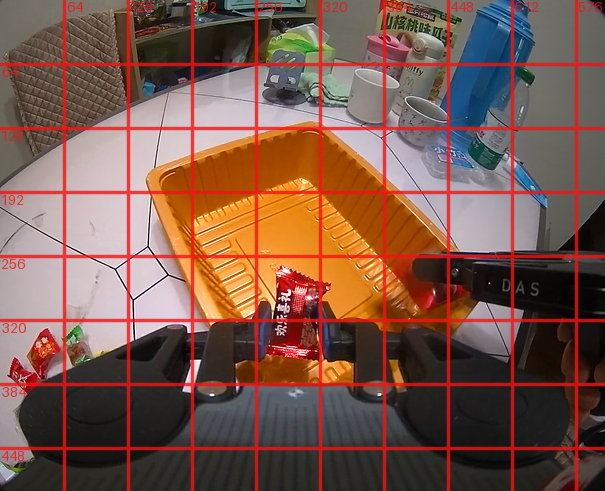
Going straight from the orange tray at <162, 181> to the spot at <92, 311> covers 15.0 cm.
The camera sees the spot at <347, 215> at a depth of 32.1 cm.
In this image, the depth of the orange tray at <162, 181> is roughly 24.6 cm.
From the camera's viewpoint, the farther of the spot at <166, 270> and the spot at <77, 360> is the spot at <166, 270>.
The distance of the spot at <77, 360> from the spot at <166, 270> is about 13.0 cm.
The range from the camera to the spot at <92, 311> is 22.0 cm.
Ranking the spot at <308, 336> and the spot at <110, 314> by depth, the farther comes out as the spot at <110, 314>.
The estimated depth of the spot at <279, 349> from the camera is 14.3 cm.
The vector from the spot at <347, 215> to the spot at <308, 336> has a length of 19.8 cm.
